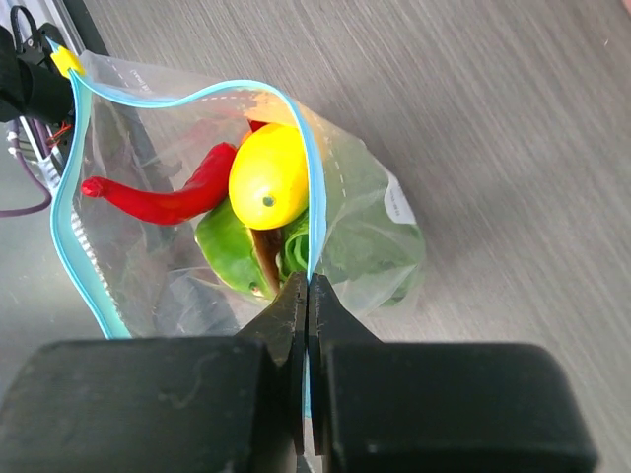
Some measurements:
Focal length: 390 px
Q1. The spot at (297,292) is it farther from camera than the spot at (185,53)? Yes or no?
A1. no

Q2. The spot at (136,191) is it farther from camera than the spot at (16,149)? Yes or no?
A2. no

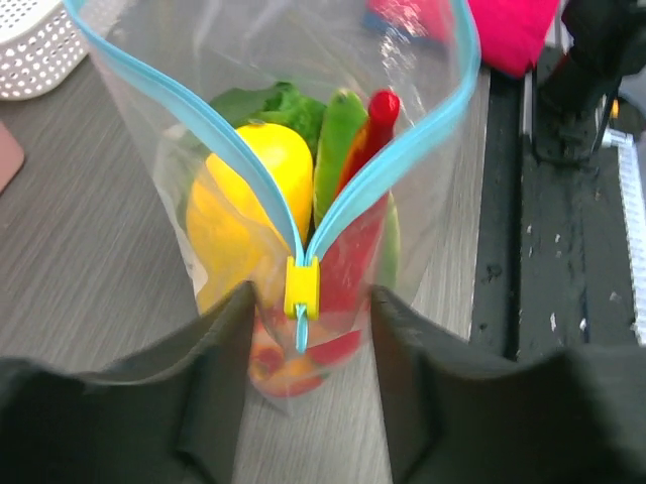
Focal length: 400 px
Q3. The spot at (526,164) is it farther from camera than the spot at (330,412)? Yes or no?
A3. yes

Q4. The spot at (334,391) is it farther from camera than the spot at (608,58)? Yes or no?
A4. no

